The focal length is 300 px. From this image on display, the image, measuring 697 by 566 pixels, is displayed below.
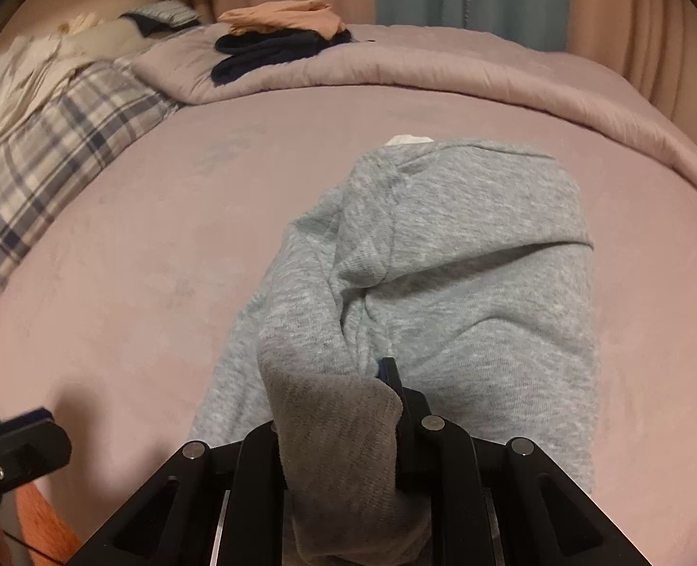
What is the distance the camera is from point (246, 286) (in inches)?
8.20

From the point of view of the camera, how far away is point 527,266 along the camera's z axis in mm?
126

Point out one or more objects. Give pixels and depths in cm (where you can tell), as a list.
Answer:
- plaid pillow (61, 129)
- bed sheet (118, 253): 26.0 cm
- folded pink duvet (454, 76): 41.9 cm

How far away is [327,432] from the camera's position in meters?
0.07

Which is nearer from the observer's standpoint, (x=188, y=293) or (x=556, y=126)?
(x=188, y=293)

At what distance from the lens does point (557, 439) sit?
0.287ft

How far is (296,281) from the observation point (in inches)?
4.62

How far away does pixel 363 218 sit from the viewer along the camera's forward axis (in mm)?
127

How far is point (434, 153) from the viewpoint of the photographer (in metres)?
0.14

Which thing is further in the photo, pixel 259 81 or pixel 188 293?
pixel 259 81

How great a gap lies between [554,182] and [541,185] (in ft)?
0.04

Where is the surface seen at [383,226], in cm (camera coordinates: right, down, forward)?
(1.5, -2.5, 12.5)

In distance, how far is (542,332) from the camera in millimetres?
114

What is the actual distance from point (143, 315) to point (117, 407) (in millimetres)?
81

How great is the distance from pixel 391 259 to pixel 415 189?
0.04m

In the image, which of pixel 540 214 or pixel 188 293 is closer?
pixel 540 214

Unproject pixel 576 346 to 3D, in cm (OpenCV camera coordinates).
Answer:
(10.9, 3.0, 10.8)

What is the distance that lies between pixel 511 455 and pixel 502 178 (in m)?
0.13
